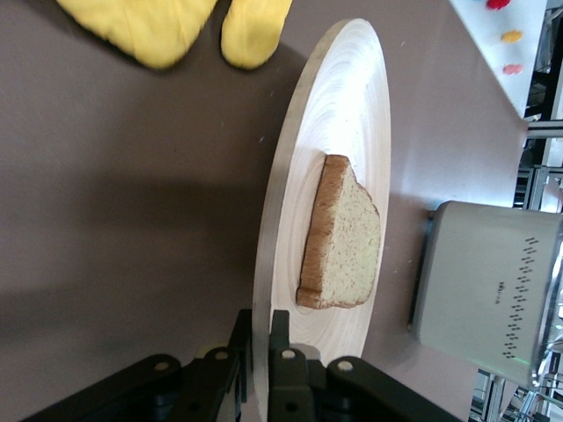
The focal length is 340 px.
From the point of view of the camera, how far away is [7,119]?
0.154m

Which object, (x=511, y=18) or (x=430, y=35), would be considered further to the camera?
(x=511, y=18)

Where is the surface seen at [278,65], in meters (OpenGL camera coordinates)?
(-0.005, 0.119, -0.270)

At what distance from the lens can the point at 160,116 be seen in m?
0.206

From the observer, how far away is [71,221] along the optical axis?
0.588ft

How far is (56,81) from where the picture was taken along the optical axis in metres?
0.165

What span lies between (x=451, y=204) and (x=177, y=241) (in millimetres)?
464

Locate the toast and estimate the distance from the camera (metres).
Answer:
[347, 242], 0.275 metres

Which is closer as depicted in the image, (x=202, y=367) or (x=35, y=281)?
(x=202, y=367)

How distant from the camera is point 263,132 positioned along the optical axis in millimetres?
268

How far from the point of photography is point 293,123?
0.506 feet

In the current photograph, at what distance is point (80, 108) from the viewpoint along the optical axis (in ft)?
0.571

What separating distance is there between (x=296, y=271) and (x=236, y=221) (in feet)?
0.198

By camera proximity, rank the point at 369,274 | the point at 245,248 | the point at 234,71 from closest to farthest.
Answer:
the point at 234,71, the point at 245,248, the point at 369,274

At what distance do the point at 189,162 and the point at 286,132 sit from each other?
0.096 metres

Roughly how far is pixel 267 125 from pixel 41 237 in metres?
0.170

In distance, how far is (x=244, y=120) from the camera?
0.253 meters

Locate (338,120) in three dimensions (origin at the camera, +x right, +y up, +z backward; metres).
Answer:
(0.042, 0.073, -0.263)
